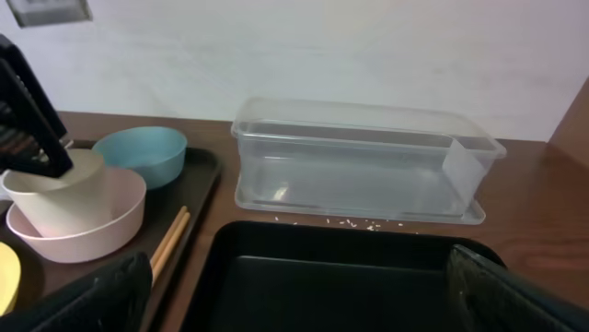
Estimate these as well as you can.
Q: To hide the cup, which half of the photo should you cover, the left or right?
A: Left
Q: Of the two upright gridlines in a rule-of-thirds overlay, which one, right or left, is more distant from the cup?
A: Right
